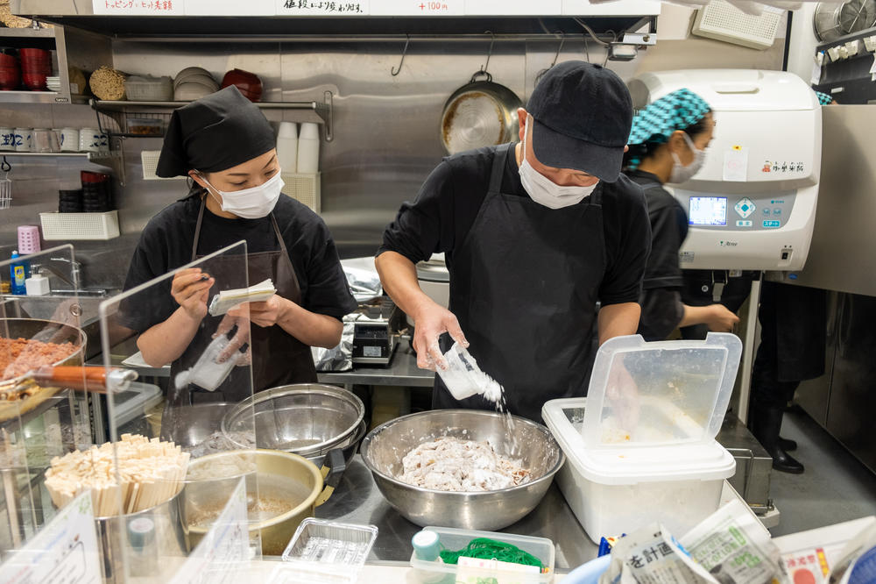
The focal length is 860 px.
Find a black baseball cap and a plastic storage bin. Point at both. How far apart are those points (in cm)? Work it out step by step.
Black baseball cap: at (581, 119), depth ≈ 157.9 cm
Plastic storage bin: at (646, 435), depth ≈ 148.0 cm
Difference in the image plane ≈ 57.4 cm
Depth difference = 157.9 - 148.0 = 9.9 cm
Straight-line distance = √(difference in the image plane² + depth difference²) = √(57.4² + 9.9²) = 58.2 cm
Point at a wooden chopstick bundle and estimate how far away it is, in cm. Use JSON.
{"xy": [124, 481], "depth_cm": 104.0}
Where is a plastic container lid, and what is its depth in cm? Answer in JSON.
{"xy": [631, 457], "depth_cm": 145.1}
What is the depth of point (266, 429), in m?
1.711
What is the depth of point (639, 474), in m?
1.408
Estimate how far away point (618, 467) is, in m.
1.418
